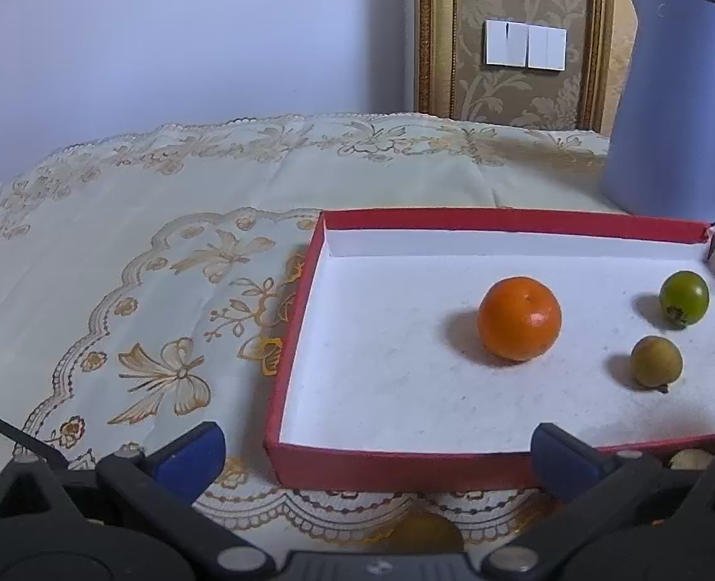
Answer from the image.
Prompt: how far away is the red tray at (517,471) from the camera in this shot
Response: 6.5 in

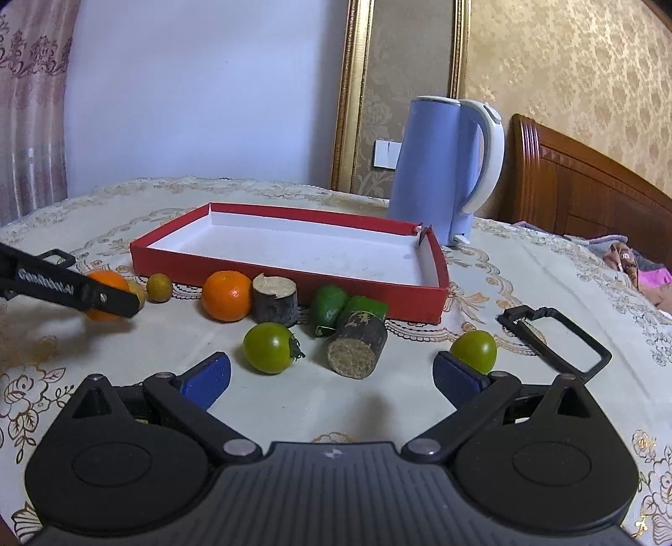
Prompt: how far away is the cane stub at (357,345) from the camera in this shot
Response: 7.4 in

